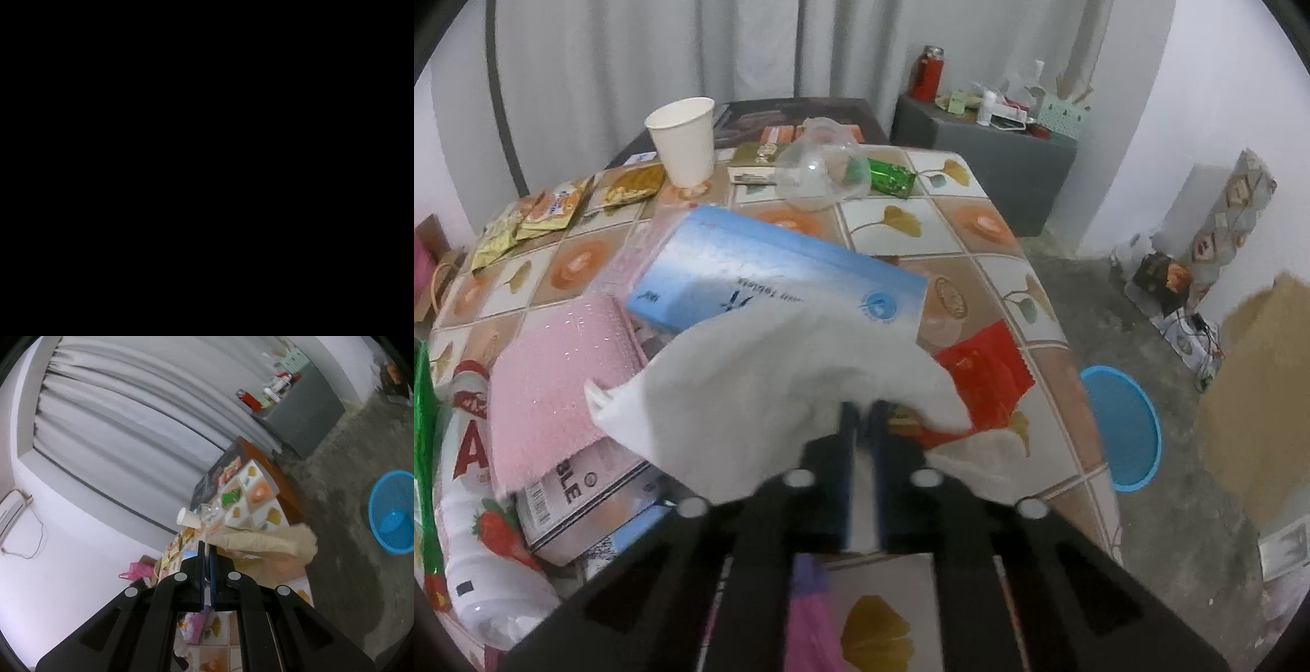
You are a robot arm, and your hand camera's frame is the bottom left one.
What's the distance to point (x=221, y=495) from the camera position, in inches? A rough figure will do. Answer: It's about 23 inches away.
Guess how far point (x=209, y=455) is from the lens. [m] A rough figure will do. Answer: Estimated at 1.09 metres.
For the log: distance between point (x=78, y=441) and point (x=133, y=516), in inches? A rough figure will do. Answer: About 37 inches.
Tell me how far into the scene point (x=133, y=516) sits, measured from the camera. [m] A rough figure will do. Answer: About 1.48 metres from the camera.
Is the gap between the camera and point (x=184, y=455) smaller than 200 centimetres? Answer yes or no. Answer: Yes
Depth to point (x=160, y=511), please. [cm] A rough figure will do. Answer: About 147 centimetres from the camera.
